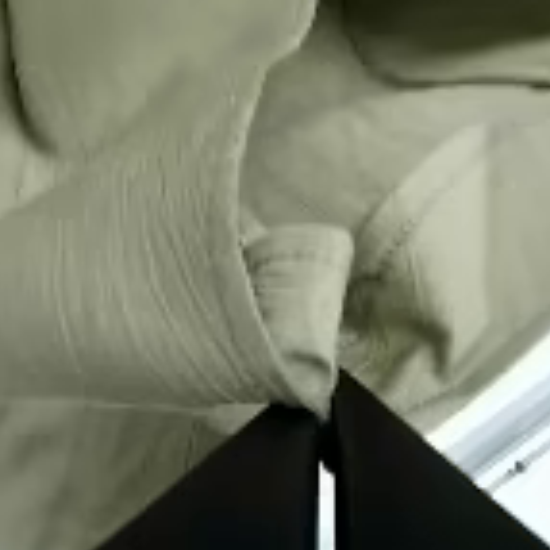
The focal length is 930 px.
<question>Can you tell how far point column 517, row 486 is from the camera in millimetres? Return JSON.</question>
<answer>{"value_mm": 437}</answer>
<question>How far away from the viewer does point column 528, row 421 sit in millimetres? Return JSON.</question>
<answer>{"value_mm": 437}</answer>
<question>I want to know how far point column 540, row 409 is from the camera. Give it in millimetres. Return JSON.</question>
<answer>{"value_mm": 438}</answer>
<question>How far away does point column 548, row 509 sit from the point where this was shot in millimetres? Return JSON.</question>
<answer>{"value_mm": 446}</answer>
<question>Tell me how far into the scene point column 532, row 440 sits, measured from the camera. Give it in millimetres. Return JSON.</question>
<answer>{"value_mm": 437}</answer>
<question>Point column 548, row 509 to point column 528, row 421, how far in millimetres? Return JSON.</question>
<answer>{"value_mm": 47}</answer>
